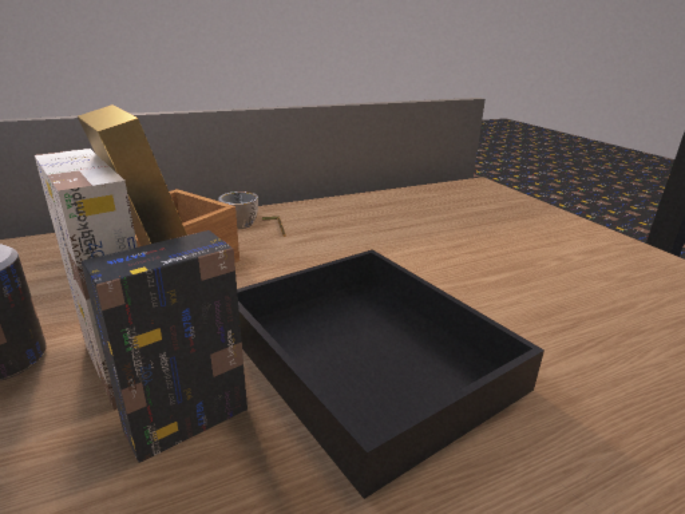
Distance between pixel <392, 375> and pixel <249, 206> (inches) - 15.9 inches
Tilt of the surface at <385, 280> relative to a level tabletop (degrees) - 89 degrees
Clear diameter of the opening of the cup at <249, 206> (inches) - 2.1 inches
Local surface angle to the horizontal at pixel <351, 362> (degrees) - 0 degrees
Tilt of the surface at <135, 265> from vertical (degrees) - 89 degrees
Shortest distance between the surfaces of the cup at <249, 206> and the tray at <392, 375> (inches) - 9.4 inches
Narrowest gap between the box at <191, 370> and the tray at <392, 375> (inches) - 1.3 inches
